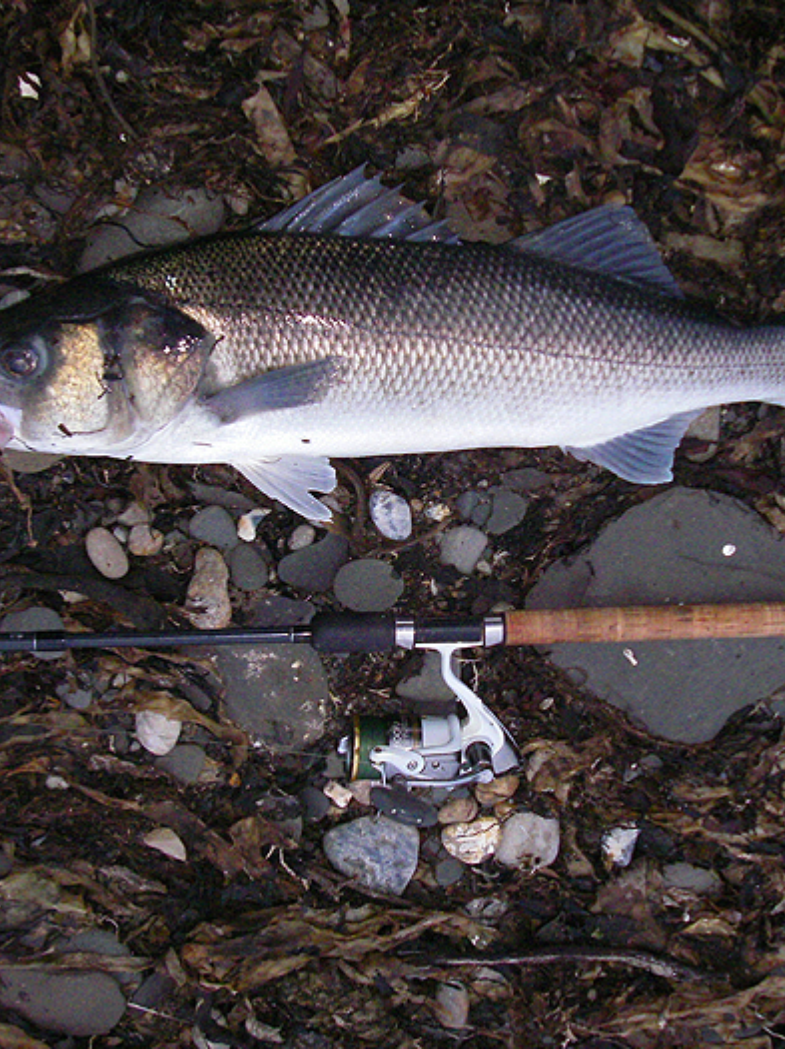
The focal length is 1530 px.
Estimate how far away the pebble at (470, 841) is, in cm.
101.1
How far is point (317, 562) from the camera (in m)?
1.016
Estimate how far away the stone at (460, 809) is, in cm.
99.2
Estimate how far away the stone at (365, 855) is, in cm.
100.9
